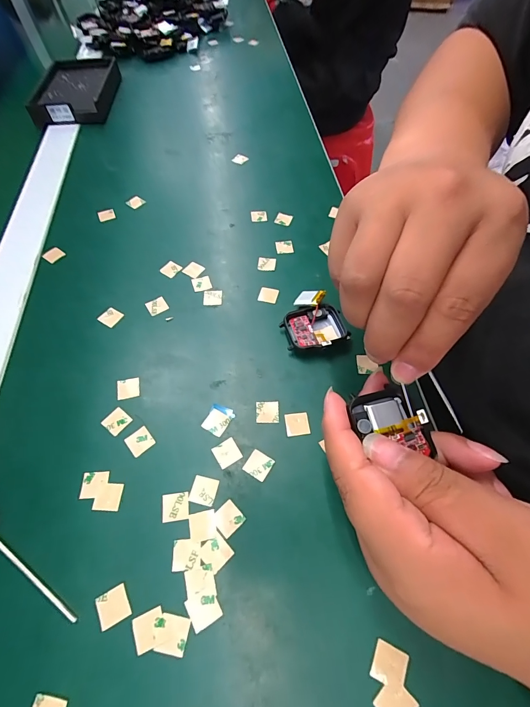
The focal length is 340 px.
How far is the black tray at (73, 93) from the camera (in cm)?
45.9
